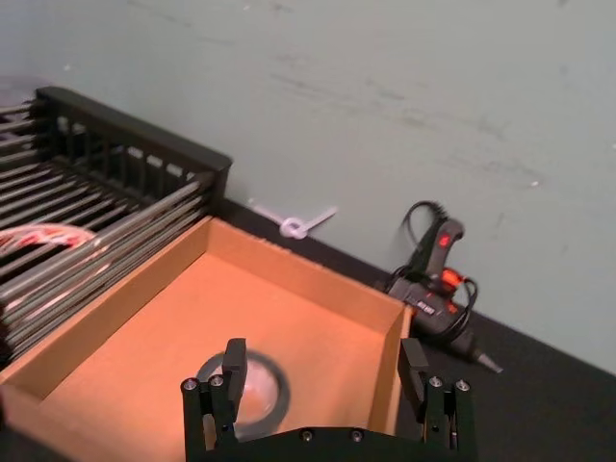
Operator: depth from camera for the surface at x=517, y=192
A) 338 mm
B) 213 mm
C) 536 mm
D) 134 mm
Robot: A
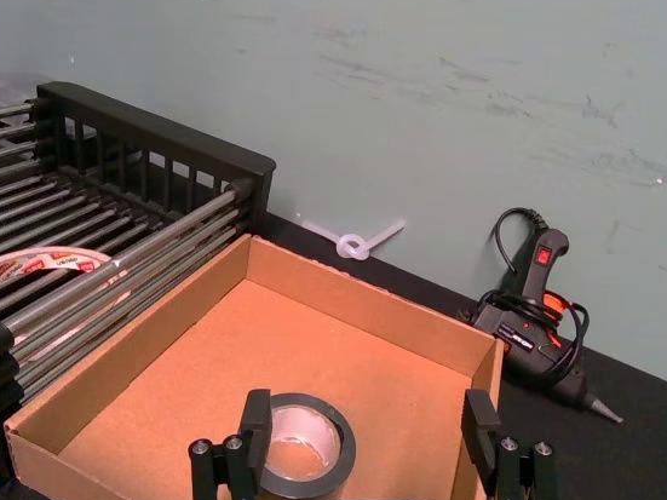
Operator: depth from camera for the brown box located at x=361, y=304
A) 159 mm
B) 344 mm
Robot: B
